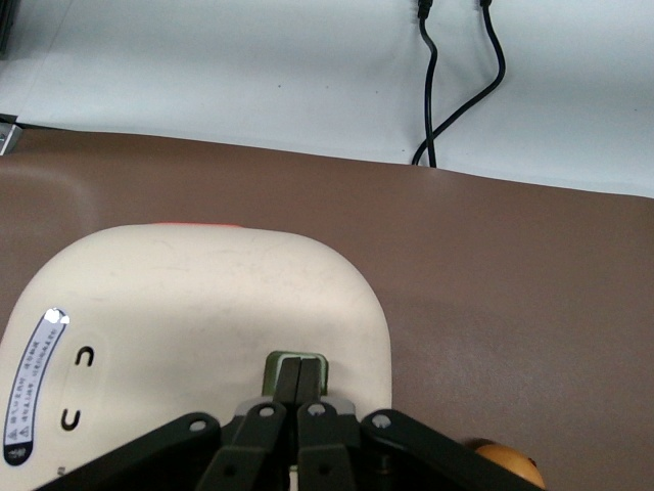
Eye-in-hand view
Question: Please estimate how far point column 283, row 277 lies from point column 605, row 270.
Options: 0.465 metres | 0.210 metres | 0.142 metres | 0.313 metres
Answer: 0.313 metres

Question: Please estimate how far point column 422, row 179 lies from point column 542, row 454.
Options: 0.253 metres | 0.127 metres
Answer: 0.253 metres

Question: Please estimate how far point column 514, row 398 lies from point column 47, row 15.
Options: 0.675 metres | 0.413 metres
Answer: 0.675 metres

